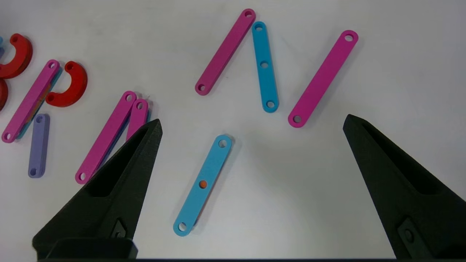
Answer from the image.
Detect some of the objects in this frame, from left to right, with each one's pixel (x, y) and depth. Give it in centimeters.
- red curved plastic piece: [4, 92], 33.7 cm
- red curved plastic piece: [23, 47], 34.3 cm
- purple plastic bar: [31, 102], 32.3 cm
- purple plastic bar: [38, 154], 30.8 cm
- red curved plastic piece: [77, 87], 31.6 cm
- purple plastic bar: [93, 161], 28.9 cm
- purple plastic bar: [138, 117], 28.8 cm
- purple plastic bar: [213, 70], 28.9 cm
- purple plastic bar: [302, 110], 25.8 cm

